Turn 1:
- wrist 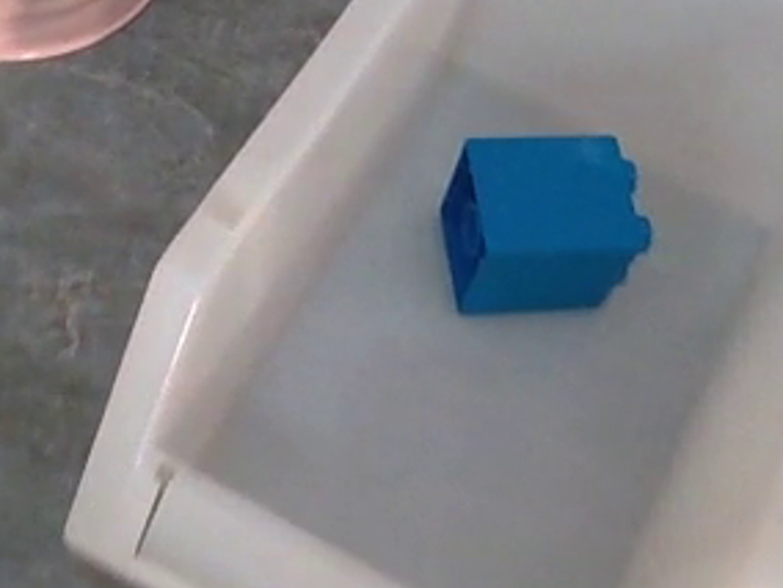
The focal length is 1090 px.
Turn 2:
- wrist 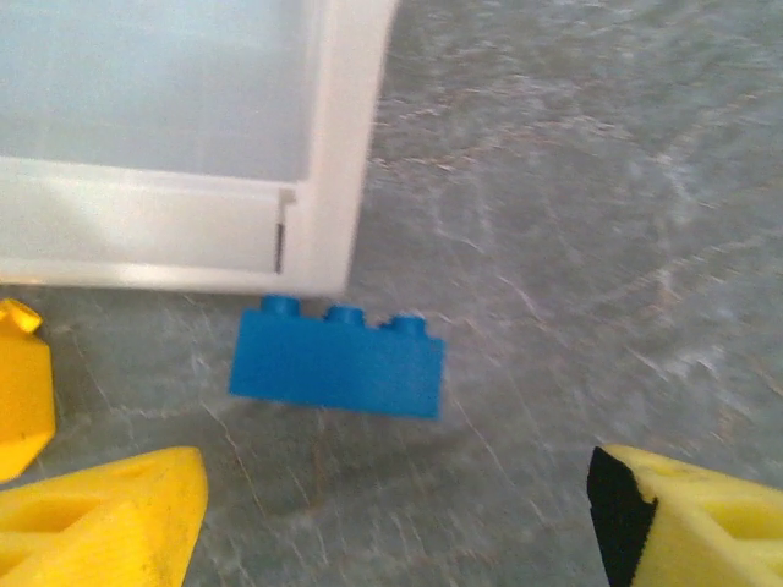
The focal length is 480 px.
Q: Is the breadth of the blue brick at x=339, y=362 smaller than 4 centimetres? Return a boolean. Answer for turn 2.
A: true
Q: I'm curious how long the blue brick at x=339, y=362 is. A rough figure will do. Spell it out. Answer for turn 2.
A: five centimetres
